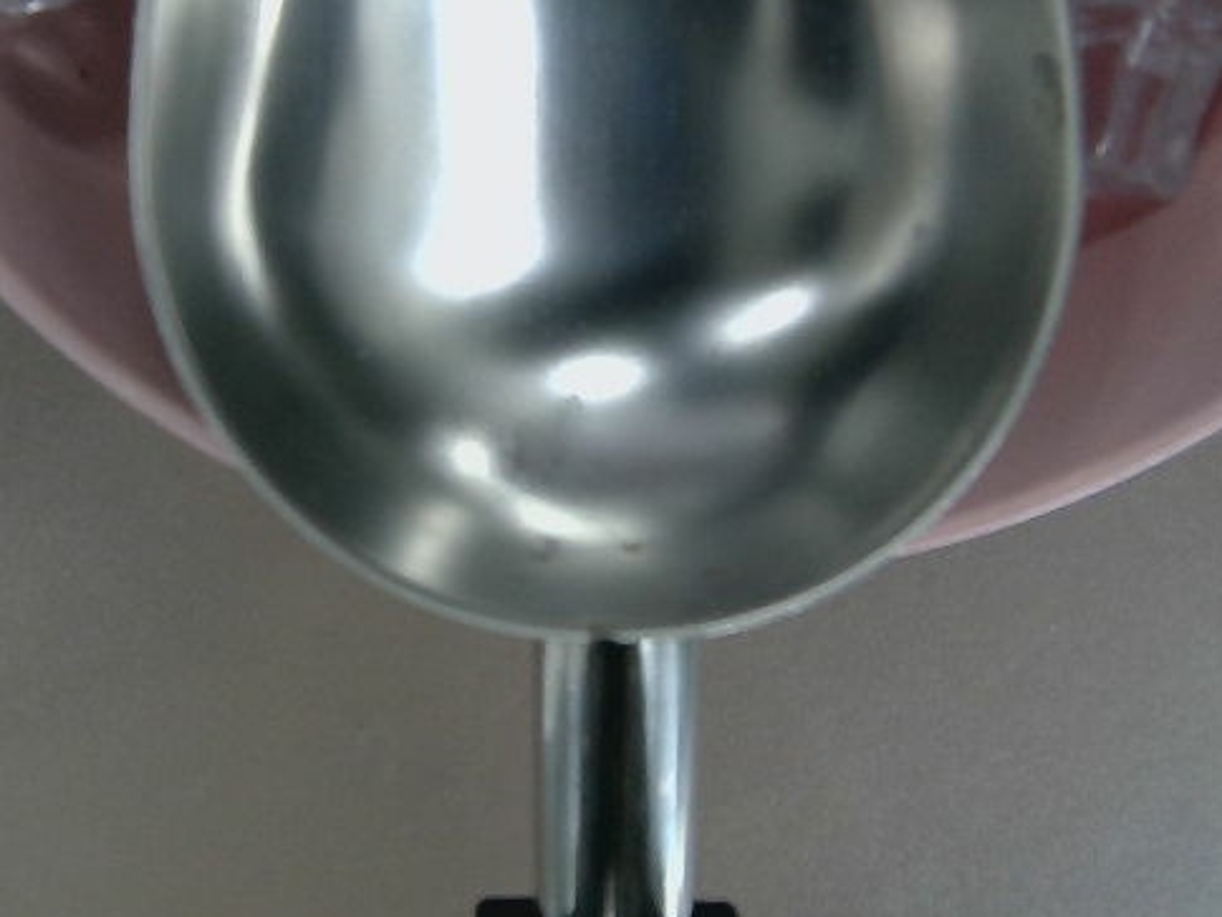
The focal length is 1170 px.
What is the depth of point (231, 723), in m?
0.264
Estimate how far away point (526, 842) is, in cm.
27.5
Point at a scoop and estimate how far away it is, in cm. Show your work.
Position in the image: (602, 140)
Endpoints: (167, 339), (1044, 339)
Span in the image = 1044 - 167 = 877 px
Actual span ≈ 9.3 cm
Distance = focal length × actual span / span in the image = 1170 × 9.3 / 877 = 12.4 cm
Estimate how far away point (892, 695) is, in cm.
26.0
